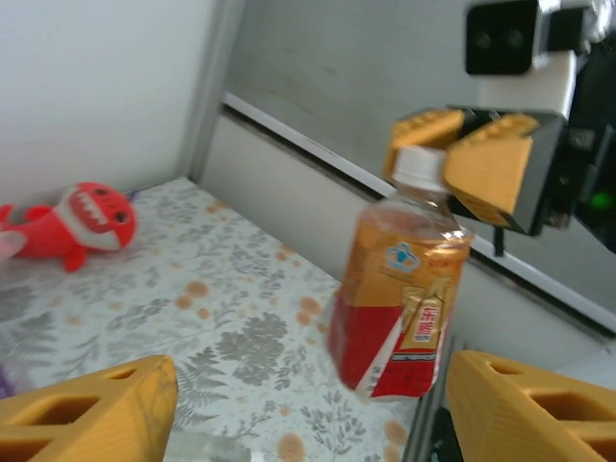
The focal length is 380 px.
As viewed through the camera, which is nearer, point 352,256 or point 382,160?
point 352,256

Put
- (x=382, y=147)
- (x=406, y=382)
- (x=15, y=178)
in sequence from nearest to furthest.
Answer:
(x=406, y=382)
(x=15, y=178)
(x=382, y=147)

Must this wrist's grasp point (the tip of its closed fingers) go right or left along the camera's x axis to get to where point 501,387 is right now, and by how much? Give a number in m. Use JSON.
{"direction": "right", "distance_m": 0.035}

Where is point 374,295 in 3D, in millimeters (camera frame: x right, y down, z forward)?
(35, 32, 188)

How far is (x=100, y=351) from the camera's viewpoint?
516 mm

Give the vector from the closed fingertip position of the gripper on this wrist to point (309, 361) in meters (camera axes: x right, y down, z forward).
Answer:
(0.008, 0.185, 0.545)

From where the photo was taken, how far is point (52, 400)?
0.233 feet

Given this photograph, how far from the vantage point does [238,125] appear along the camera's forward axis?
0.96m

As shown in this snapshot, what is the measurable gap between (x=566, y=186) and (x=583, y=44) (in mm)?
77

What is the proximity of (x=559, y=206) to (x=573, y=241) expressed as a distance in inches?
24.35

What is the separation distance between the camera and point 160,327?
1.906 feet

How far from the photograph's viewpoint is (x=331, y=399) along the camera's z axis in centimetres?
59.5

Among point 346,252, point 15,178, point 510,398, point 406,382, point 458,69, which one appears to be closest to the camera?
point 510,398

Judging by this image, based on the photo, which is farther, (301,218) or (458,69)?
(301,218)

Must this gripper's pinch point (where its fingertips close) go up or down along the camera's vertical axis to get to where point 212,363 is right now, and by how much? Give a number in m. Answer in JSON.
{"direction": "down", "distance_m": 0.164}

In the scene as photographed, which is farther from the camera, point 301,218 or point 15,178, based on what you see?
point 301,218

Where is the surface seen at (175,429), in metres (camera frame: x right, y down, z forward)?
(-0.162, 0.251, 0.476)

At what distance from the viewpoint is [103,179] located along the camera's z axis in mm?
786

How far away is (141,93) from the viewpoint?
29.79 inches

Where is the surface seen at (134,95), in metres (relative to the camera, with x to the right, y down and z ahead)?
(-0.334, -0.267, 0.741)

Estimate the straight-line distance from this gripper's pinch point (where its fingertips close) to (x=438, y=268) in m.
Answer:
0.10

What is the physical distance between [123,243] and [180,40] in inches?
17.02

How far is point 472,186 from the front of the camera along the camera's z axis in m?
0.17

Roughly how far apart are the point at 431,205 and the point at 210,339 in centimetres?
49.9

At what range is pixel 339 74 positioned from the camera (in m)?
0.80

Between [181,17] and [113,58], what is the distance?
0.17m

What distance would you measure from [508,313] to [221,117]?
81.9cm
